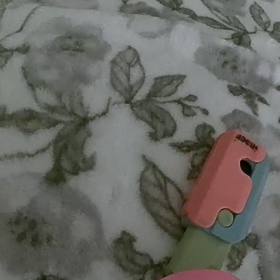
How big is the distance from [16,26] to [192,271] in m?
0.22

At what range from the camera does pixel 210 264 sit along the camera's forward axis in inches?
5.73

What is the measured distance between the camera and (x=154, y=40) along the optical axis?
21.7 centimetres

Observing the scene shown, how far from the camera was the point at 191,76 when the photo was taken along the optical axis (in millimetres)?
214

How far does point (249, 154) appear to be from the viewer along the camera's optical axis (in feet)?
0.56

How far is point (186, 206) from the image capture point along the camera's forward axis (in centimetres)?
15.6

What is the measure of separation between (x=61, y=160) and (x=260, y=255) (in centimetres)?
14.3

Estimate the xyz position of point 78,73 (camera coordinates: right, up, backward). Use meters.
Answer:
(-0.044, 0.048, -0.193)

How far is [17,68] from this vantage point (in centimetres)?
18.6

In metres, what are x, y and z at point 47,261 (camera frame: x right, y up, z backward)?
(-0.053, -0.063, -0.139)

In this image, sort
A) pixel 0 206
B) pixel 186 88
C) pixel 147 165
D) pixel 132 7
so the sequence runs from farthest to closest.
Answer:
pixel 132 7
pixel 186 88
pixel 147 165
pixel 0 206

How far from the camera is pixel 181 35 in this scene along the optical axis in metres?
0.22

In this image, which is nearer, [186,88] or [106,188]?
[106,188]

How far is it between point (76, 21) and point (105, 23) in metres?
0.02

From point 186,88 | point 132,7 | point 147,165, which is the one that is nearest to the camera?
point 147,165

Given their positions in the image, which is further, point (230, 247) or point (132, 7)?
point (132, 7)

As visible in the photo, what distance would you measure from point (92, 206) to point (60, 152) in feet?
0.13

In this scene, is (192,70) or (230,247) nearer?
(230,247)

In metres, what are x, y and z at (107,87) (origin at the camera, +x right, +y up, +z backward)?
(-0.023, 0.037, -0.193)

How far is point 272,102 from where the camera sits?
0.730 feet

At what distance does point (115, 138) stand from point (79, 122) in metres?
0.03

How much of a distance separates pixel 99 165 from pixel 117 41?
0.10m

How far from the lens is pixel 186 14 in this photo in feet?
0.81
